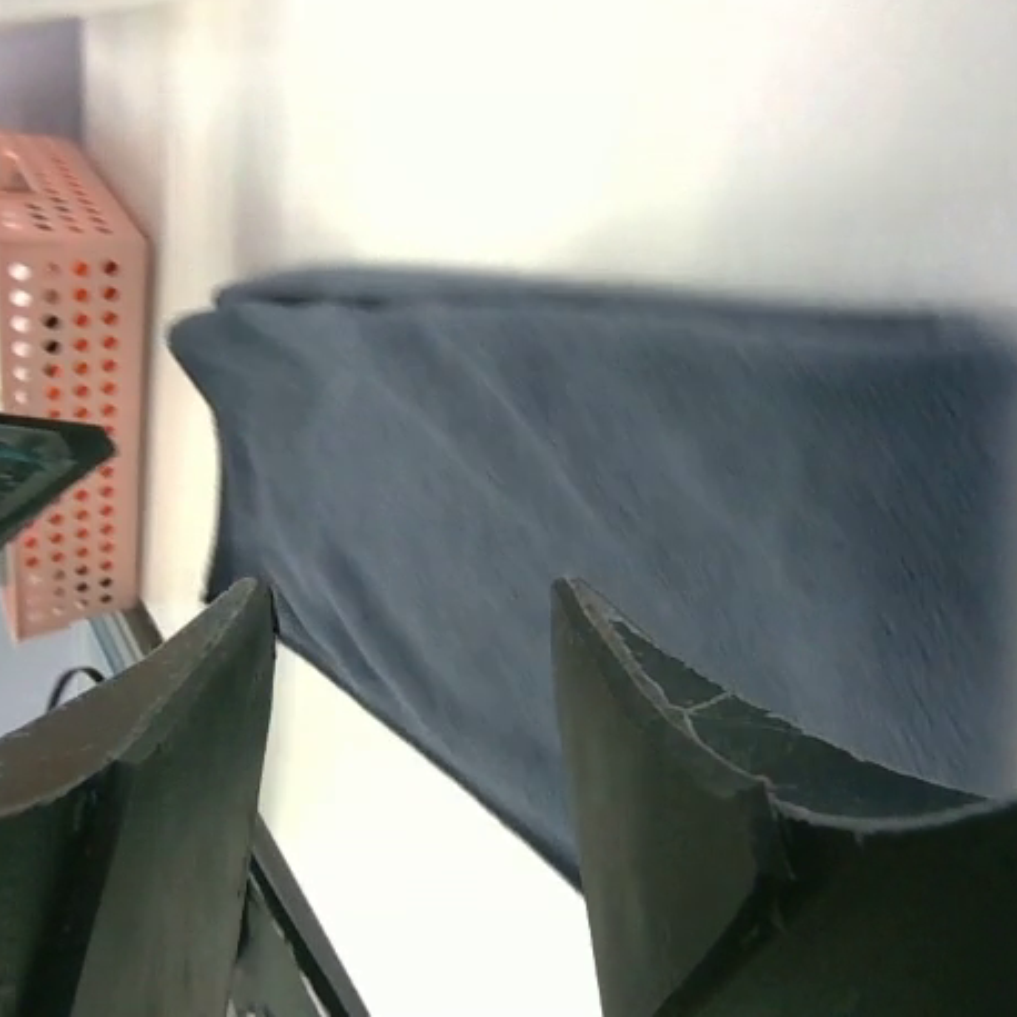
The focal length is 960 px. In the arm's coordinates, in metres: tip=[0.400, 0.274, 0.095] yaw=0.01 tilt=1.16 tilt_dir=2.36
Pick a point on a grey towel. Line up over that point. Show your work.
Grey towel: at (498, 434)
Spot straight below the gripper: (758, 532)
Gap right in the image ≈ -0.085 m
Gap up in the image ≈ 0.012 m
Image right, in the arm's axes = (cos(yaw), sin(yaw)) = (cos(0.01), sin(0.01)) = (1.000, 0.010)
Image up, in the arm's axes = (-sin(yaw), cos(yaw)) = (-0.010, 1.000)
Move = gap right × image right + gap up × image up = -0.085 × (1.000, 0.010) + 0.012 × (-0.010, 1.000) = (-0.085, 0.011) m
Goal = tip + move = (0.400, 0.274) + (-0.085, 0.011) = (0.315, 0.285) m
Distance to move = √((-0.085)² + 0.011²) = 0.086 m
Lined up to begin with (within 0.02 m)? 0.086 ≥ 0.02, so no
